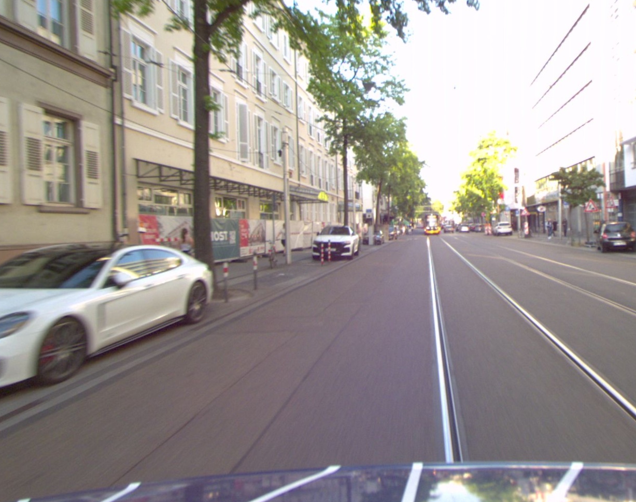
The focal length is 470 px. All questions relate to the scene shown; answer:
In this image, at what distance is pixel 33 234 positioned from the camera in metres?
12.8

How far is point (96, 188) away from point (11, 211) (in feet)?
8.81

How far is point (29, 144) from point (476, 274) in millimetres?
12260

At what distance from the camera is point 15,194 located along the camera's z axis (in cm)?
1239

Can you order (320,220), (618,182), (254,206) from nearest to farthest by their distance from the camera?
(254,206)
(618,182)
(320,220)

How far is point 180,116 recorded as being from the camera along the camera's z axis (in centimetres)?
1964

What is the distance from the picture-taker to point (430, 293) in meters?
11.0

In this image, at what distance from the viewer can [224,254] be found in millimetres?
21156

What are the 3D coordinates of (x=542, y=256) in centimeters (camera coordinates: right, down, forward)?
(1032, 29, 1983)

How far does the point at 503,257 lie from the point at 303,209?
1827 cm

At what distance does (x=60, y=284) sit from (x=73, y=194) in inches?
278

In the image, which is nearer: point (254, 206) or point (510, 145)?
point (254, 206)

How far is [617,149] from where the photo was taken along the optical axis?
99.9 ft

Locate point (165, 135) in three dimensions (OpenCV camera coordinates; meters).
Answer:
(-5.13, -4.18, 18.25)

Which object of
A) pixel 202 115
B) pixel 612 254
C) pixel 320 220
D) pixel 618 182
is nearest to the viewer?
pixel 202 115

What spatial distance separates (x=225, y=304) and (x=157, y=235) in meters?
6.33

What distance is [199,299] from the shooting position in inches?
347

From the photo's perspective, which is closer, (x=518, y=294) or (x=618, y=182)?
(x=518, y=294)

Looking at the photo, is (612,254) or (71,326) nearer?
(71,326)

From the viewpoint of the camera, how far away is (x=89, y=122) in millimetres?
14603

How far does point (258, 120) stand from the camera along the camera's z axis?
27.8 m

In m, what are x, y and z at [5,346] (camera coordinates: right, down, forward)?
(-2.93, 0.91, 5.48)

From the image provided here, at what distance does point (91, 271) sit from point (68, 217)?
7.57m
